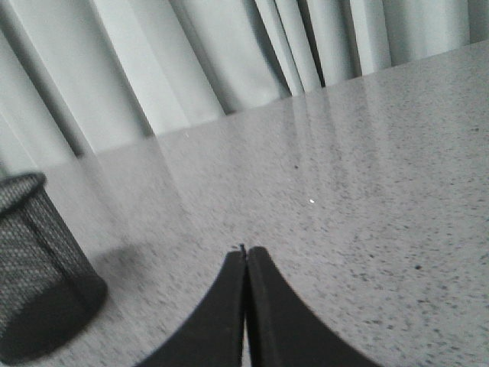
the bucket seen at 34,267 side relative to gripper (left/right): left
TCP advance needed to reach the bucket seen at 34,267 (centimeters): 10
